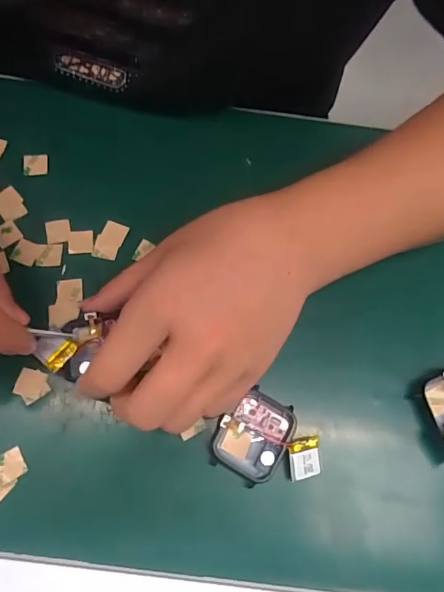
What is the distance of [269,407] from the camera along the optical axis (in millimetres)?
248

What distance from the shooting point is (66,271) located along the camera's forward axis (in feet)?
0.895

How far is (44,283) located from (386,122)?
0.347m

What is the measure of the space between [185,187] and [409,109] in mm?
231

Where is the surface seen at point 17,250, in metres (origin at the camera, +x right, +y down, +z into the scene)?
(-0.130, -0.029, 0.277)

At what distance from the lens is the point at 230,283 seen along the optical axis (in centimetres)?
20.3

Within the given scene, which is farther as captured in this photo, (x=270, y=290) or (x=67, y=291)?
(x=67, y=291)

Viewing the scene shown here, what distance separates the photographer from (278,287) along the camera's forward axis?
8.55 inches

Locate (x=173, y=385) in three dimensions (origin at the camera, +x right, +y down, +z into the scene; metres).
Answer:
(-0.022, 0.041, 0.199)

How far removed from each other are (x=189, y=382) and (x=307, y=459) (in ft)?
0.287

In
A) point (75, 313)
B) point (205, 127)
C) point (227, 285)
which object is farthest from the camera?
point (205, 127)

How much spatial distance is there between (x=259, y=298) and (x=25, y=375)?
144mm

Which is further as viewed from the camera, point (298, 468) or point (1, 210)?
point (1, 210)

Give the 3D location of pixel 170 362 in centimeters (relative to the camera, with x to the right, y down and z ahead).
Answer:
(-2.3, 3.0, 19.7)

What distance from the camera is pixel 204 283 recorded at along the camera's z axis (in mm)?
200

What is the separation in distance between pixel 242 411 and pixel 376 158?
16.4 cm

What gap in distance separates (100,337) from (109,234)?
0.230 ft

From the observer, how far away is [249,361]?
0.212 meters

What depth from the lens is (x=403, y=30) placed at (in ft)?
1.306

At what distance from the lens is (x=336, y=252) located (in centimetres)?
23.6

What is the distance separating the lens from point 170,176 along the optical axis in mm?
338

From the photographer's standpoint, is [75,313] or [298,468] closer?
[298,468]

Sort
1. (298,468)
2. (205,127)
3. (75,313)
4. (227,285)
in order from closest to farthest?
(227,285)
(298,468)
(75,313)
(205,127)
